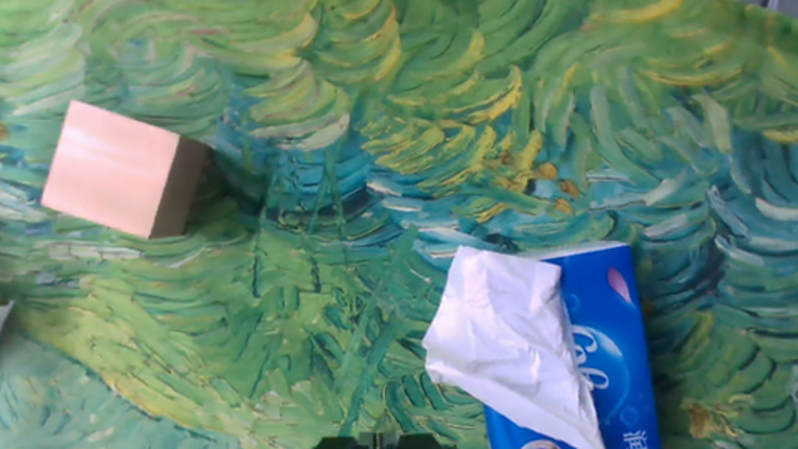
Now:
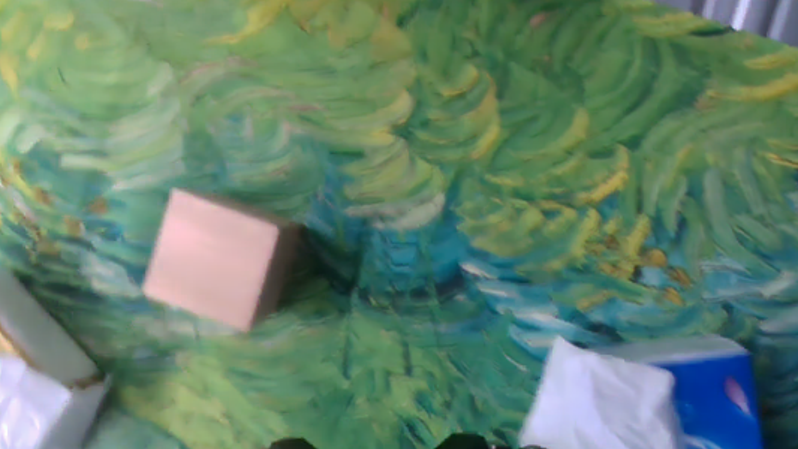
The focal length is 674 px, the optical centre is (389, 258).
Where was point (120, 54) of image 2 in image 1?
out of view
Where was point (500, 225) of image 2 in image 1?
[403, 143]
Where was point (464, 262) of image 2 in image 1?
[370, 180]
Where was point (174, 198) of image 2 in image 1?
[71, 109]
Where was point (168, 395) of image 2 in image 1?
[72, 320]
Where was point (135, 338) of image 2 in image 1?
[37, 264]
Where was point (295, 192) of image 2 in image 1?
[201, 113]
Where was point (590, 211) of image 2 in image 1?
[487, 129]
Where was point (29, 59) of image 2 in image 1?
out of view
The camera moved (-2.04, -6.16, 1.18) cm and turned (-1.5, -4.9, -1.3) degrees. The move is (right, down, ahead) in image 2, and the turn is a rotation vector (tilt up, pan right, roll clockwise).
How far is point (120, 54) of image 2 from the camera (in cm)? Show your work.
Match in image 1: out of view, so can't triangulate
Depth ~ 41.3 cm
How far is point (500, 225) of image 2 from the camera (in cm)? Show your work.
Match in image 1: (403, 143)
Lens distortion: small
With the camera's turn undone = (403, 143) rotated by (1.5, 4.9, 1.3) degrees = (464, 125)
Disparity in y = 125 - 225 = -100 px
Pixels from centre = 125 - 258 = -133 px
Depth = (focal length * move down - pixels from centre * move ahead) / disparity = (674 * (-6.16) - (-133) * 1.18) / (-100) = (-4151.84 - (-156.94)) / (-100) = -3994.9 / (-100) = 39.9 cm
